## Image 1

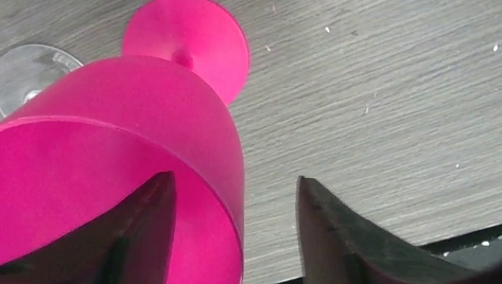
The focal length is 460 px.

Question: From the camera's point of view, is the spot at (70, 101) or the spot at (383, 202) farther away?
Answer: That would be the spot at (383, 202).

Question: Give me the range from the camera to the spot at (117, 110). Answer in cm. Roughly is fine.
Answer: About 11 cm from the camera.

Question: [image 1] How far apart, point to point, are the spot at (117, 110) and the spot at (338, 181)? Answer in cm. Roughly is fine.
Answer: That's roughly 22 cm.

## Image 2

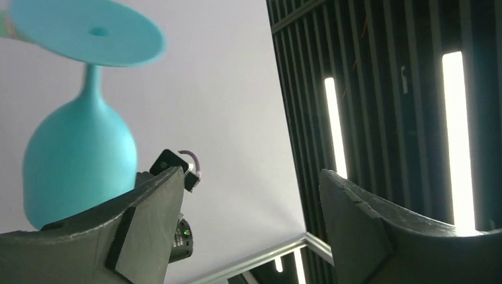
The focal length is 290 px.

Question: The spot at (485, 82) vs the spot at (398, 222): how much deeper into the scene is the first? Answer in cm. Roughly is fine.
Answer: Approximately 130 cm.

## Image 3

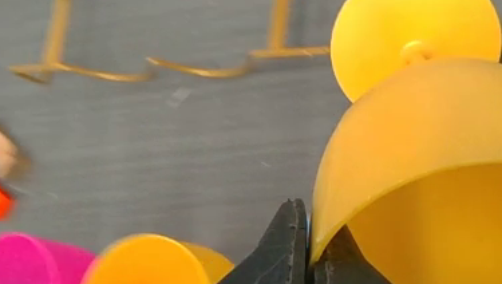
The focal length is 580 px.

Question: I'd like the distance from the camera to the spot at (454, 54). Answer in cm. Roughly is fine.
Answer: Roughly 24 cm from the viewpoint.

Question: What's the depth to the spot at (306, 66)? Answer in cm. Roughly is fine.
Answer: Roughly 50 cm from the viewpoint.

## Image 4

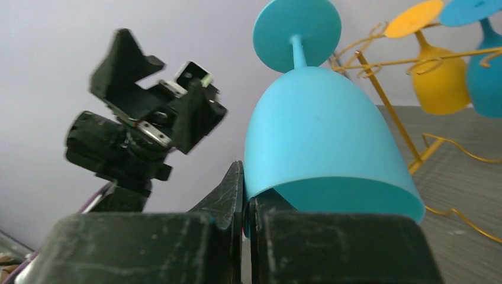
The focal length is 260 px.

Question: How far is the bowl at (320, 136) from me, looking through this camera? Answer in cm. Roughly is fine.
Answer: Its depth is about 10 cm.

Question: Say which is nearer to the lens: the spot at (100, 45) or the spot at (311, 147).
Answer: Looks like the spot at (311, 147).

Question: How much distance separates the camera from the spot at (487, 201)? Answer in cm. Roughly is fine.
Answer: Looks like 45 cm.

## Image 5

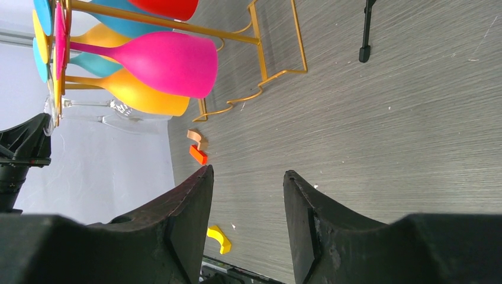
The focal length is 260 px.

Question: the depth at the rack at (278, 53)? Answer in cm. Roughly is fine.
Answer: Somewhere near 48 cm.

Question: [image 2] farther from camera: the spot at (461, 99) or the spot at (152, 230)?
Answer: the spot at (461, 99)

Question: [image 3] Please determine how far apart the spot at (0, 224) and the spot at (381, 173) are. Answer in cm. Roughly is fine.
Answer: 58 cm

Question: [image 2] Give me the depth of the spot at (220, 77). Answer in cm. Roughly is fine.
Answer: Roughly 88 cm.

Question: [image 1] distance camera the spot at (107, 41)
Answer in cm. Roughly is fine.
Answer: 26 cm or so.

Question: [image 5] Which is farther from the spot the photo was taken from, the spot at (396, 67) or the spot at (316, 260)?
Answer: Probably the spot at (396, 67).

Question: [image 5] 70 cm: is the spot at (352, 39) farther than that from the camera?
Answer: no

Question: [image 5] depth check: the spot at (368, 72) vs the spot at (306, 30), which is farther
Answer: That would be the spot at (306, 30).

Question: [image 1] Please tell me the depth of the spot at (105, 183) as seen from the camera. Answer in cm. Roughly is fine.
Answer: Roughly 18 cm from the viewpoint.

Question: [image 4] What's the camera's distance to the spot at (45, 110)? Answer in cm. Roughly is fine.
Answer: Maybe 59 cm.

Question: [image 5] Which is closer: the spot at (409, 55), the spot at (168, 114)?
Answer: The spot at (409, 55) is the nearer one.

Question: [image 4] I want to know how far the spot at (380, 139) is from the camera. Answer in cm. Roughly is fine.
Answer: Around 10 cm.

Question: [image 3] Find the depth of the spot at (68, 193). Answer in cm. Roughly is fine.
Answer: Roughly 58 cm.

